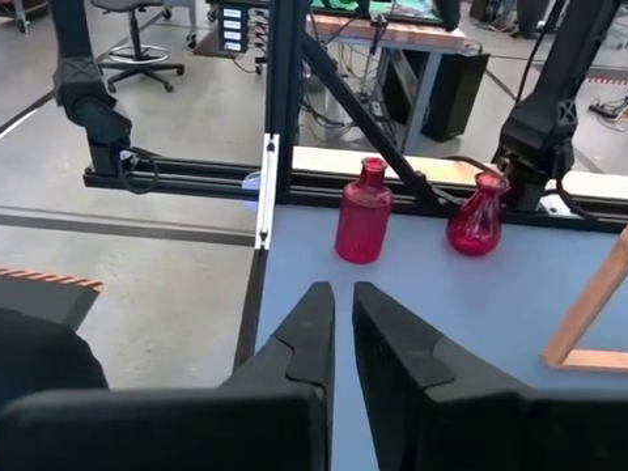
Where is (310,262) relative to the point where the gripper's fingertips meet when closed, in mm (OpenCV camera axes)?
(-10, 15, 412)

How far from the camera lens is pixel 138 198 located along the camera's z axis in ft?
6.479

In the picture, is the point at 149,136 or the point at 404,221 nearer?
the point at 404,221

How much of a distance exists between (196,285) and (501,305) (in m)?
1.262

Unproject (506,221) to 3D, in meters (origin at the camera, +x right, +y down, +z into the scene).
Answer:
(0.282, -0.020, 0.635)

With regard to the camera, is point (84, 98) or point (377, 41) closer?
point (84, 98)

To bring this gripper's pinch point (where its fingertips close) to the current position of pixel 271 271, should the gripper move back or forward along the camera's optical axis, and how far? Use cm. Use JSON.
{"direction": "forward", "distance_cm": 39.2}

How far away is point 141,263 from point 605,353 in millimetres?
1531

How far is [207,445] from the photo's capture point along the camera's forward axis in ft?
0.116

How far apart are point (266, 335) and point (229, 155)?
76.12 inches

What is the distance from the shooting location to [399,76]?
214.7 centimetres

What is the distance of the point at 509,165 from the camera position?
0.618 meters

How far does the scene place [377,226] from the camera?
501mm

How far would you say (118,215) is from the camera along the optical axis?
1858 millimetres

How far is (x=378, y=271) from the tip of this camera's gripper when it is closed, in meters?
0.420

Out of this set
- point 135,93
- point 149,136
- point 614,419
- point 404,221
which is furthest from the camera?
point 135,93

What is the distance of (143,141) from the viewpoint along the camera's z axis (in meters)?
2.275

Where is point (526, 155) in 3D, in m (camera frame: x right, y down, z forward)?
(0.290, -0.110, 0.591)

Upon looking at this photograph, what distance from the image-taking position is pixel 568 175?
748 mm

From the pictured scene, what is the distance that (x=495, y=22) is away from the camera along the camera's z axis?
4523mm

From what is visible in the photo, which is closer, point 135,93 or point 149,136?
point 149,136

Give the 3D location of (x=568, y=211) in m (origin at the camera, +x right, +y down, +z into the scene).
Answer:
(0.376, -0.036, 0.643)

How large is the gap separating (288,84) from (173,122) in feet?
7.285

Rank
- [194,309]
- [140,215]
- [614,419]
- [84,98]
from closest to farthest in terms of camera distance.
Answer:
[614,419]
[84,98]
[194,309]
[140,215]

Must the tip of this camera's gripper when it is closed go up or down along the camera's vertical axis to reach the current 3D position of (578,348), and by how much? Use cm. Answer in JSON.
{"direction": "down", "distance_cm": 10.2}

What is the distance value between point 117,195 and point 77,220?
23.6 cm

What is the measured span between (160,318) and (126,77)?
2.165 m
